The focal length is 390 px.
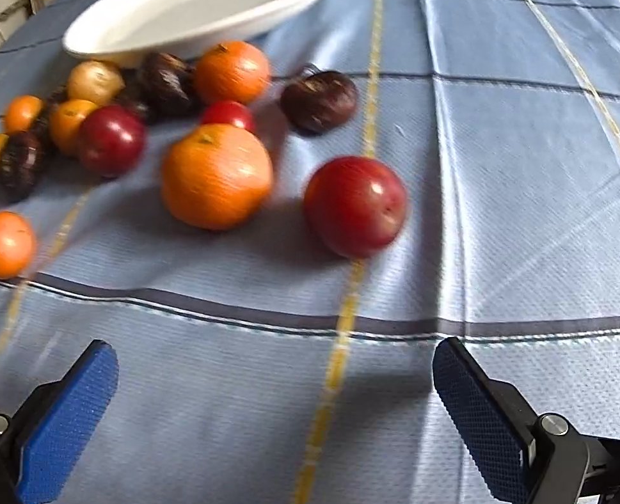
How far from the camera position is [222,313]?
0.147 meters

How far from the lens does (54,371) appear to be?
13.5cm

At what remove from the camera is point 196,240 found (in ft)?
0.551

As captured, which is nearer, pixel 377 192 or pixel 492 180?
pixel 377 192

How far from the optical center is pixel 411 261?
15.1 centimetres

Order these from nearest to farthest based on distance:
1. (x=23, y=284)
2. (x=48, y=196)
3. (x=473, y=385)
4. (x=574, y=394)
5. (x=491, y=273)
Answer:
(x=473, y=385)
(x=574, y=394)
(x=491, y=273)
(x=23, y=284)
(x=48, y=196)

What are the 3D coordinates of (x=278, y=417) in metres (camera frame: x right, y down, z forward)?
(-0.010, 0.055, 0.122)

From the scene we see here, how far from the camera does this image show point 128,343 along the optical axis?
0.142 m

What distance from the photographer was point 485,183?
0.555ft

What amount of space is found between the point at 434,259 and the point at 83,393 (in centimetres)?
12.9

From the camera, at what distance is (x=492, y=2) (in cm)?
28.6

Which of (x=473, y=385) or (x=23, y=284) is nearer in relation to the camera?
(x=473, y=385)

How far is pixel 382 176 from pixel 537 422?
0.096 m

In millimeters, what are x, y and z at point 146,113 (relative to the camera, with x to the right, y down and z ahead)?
(-99, -85, 216)

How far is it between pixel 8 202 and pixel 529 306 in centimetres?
29.9

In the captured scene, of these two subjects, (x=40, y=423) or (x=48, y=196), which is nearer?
(x=40, y=423)

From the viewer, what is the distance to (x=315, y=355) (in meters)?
0.134

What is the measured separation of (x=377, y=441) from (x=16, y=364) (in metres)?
0.155

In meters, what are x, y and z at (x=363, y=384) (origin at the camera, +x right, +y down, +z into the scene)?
(0.018, 0.044, 0.126)

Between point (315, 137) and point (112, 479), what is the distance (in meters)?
0.181

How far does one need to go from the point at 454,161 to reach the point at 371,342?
0.099 metres

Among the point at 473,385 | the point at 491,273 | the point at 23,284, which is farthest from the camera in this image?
the point at 23,284

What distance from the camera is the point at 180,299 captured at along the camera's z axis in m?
0.152
